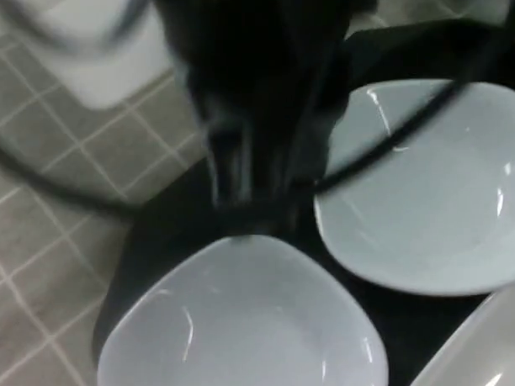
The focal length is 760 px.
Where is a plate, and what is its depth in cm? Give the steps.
Position in the image: (241, 362)
Edge pixels: (108, 339), (379, 339)
Apparent size = 379 - 108 = 271 px
Physical size ≈ 13.4 cm
Depth = focal length · physical size / apparent size = 760 · 13.4 / 271 = 37.6 cm
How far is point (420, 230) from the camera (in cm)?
40.5
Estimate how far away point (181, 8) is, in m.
0.205
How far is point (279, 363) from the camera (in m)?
0.383
